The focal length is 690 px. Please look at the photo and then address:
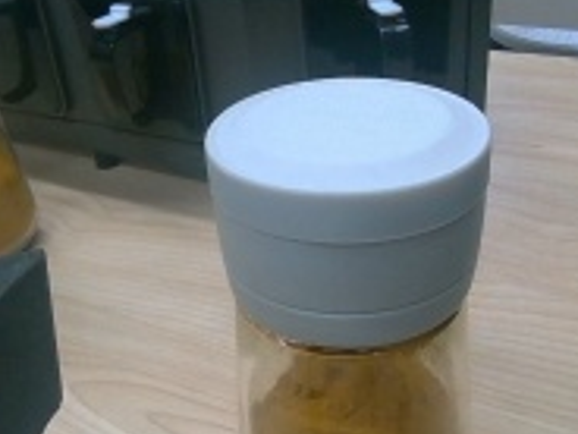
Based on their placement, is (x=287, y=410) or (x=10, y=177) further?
(x=10, y=177)

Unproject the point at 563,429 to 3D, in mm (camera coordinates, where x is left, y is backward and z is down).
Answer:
(-100, -243, 77)

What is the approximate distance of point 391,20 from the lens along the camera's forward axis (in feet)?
1.137

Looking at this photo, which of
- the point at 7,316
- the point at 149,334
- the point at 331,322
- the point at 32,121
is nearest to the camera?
the point at 7,316

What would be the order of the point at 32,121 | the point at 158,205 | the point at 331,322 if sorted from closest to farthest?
the point at 331,322
the point at 158,205
the point at 32,121

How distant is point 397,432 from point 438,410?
1.1cm

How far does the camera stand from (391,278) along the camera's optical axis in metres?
0.127

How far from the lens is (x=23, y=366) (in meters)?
0.087

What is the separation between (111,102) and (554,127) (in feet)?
0.971

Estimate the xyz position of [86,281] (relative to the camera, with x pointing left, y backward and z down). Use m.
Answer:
(0.101, -0.345, 0.032)

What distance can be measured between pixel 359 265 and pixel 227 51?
0.866ft

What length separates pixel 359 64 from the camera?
0.376 meters

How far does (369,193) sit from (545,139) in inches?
14.63

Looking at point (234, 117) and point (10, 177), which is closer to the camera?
point (234, 117)

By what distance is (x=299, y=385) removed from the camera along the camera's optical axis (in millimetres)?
149

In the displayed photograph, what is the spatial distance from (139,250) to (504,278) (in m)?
0.187

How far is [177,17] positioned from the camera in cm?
37.1

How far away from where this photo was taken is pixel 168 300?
326 millimetres

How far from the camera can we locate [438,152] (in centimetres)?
12.7

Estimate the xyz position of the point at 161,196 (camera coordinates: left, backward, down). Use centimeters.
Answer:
(7.7, -41.9, -1.2)

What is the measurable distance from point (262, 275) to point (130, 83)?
289mm

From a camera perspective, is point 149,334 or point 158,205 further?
point 158,205

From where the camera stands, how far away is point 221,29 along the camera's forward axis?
362 mm
